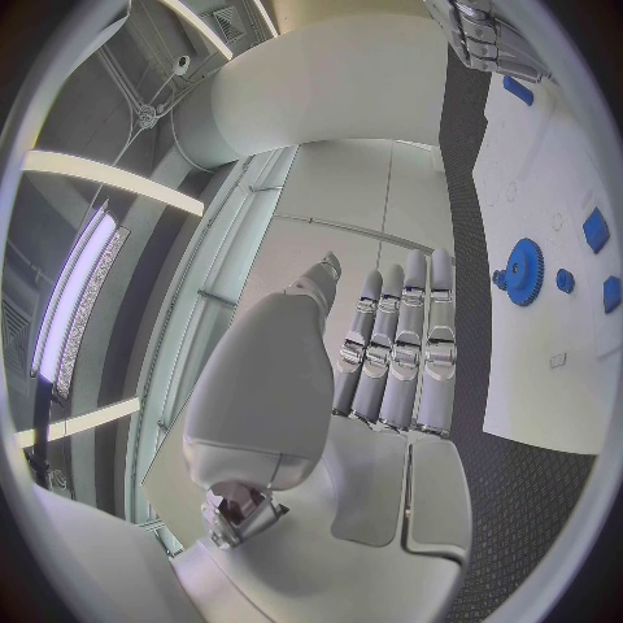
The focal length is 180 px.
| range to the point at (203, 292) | 1.83 meters. |
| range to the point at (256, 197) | 2.04 meters. |
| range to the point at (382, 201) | 1.24 meters. |
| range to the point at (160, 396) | 1.43 meters. |
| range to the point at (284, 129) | 1.14 meters. |
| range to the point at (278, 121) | 1.07 meters. |
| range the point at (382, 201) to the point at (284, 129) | 0.93 meters. |
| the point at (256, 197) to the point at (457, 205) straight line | 2.26 meters. |
